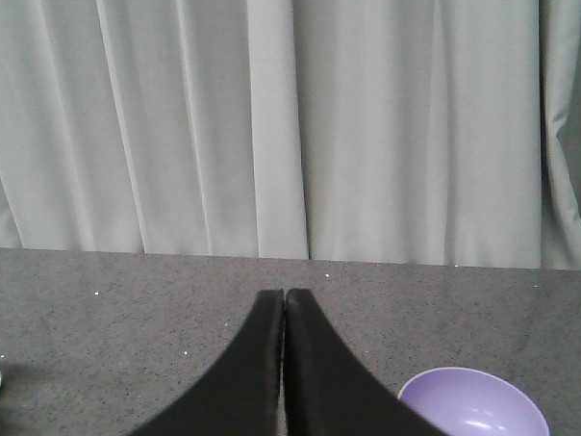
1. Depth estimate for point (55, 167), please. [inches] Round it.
35 in.
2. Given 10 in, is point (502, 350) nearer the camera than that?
no
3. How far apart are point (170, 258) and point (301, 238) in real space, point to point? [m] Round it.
About 0.25 m apart.
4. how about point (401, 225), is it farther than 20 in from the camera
yes
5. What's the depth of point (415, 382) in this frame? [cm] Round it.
About 49 cm.
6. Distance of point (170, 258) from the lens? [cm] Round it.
Somewhere near 88 cm.
